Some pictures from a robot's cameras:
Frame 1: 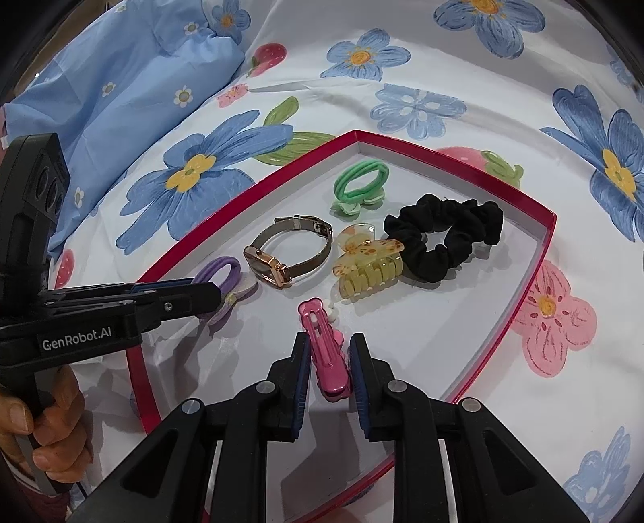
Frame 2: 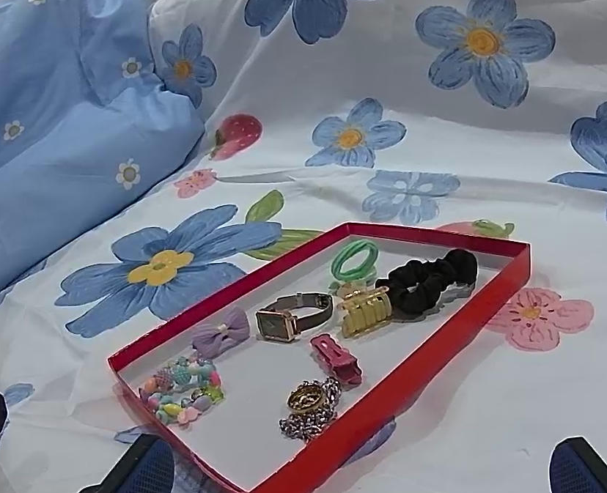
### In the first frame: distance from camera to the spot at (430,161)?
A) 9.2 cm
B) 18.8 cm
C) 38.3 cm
B

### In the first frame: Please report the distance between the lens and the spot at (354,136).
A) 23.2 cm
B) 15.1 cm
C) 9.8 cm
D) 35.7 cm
A

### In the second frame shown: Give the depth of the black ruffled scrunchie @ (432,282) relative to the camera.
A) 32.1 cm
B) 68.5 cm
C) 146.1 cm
A

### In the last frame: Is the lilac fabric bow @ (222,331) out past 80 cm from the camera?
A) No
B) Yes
A

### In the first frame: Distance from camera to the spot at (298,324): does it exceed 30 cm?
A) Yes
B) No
B

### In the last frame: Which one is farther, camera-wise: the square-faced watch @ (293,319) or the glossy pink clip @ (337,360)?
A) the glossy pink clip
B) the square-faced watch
B

